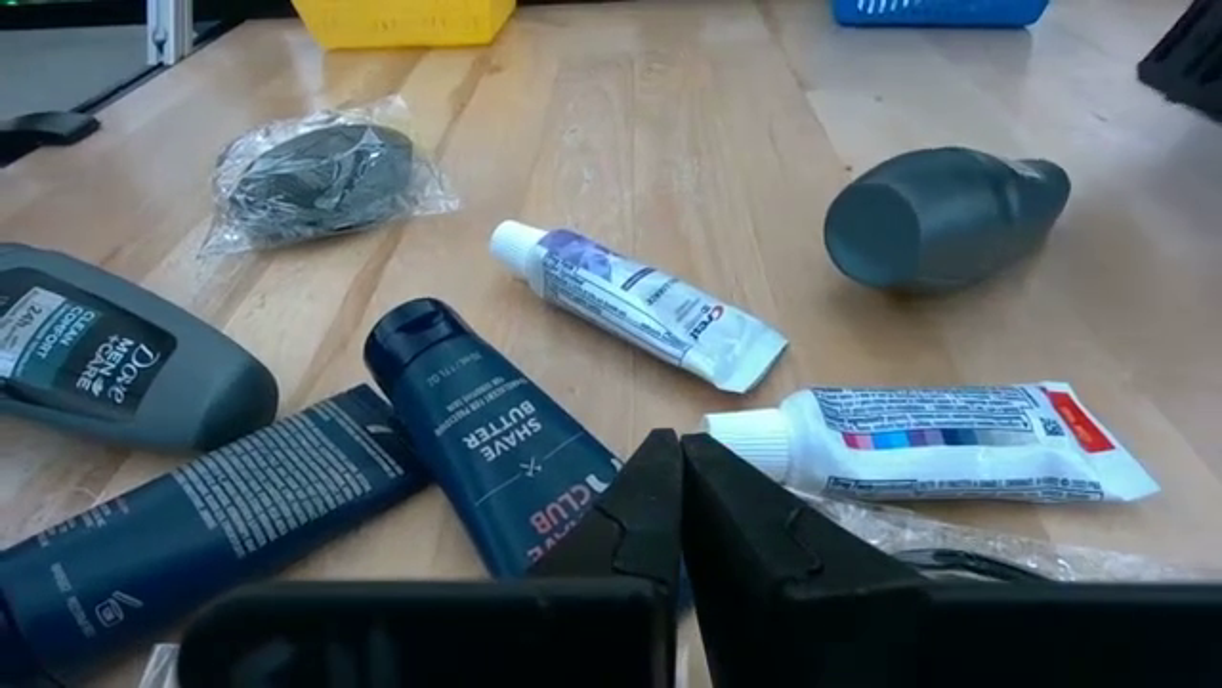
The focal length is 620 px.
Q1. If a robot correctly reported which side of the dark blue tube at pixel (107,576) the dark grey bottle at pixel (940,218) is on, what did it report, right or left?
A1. right

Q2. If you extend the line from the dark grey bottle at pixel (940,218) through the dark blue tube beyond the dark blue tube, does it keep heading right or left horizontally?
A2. left

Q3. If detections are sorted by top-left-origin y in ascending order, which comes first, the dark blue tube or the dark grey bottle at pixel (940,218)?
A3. the dark grey bottle

